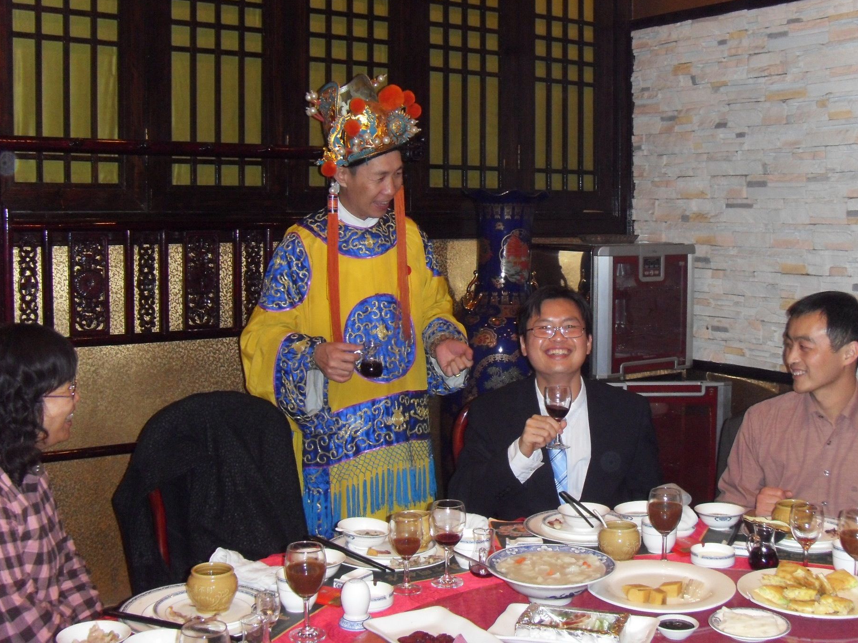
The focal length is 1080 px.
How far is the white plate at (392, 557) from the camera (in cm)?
225.8
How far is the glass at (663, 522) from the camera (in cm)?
219.8
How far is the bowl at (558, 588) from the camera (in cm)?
198.0
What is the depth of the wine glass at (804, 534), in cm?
212.8
